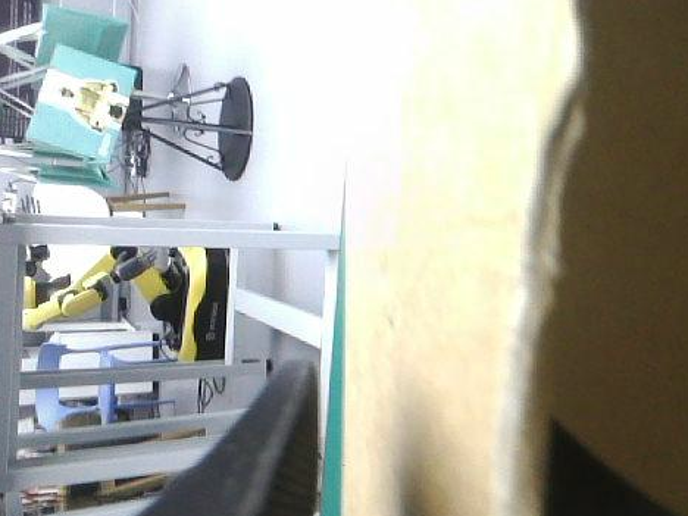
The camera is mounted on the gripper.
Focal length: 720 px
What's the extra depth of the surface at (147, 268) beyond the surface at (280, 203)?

approx. 1.30 metres

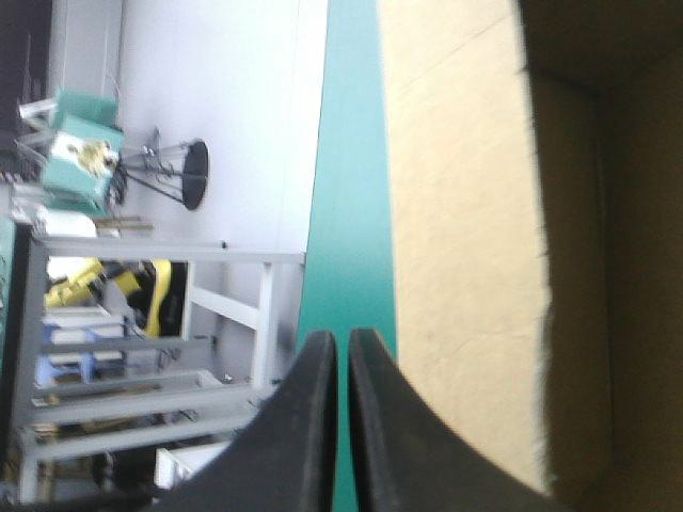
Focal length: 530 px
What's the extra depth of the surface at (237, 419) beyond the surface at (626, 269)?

approx. 2.24 metres

